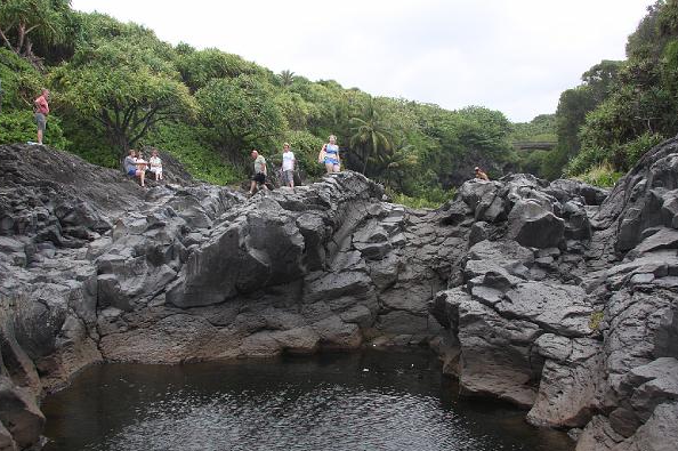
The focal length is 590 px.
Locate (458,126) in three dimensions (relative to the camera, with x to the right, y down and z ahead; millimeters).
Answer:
(14170, -11812, 70533)

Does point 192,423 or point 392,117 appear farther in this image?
point 392,117

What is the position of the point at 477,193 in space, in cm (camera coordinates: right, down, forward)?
(558, -129, 2392)

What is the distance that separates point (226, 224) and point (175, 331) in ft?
14.0

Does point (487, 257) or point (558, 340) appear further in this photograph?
point (487, 257)

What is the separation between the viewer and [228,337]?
2055cm

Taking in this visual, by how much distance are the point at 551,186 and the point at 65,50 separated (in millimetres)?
34365

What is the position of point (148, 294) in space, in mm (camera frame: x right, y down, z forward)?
(-6504, 2339, 20393)

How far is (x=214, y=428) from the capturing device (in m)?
14.1

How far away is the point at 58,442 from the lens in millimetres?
13309

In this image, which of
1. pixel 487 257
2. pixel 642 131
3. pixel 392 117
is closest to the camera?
pixel 487 257

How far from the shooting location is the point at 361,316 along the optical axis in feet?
72.5

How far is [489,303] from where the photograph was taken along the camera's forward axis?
17.5 meters

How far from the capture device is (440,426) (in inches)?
574

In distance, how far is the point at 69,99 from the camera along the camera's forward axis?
108ft

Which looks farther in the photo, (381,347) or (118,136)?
(118,136)

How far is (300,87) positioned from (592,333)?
50.1 meters

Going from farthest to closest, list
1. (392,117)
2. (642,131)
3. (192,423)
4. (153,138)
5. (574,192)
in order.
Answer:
(392,117)
(153,138)
(642,131)
(574,192)
(192,423)

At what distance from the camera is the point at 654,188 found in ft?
60.9

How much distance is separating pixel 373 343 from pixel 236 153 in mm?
25766

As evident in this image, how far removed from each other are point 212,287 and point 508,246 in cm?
1026

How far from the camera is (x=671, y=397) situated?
11.4 m

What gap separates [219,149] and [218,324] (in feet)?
85.1
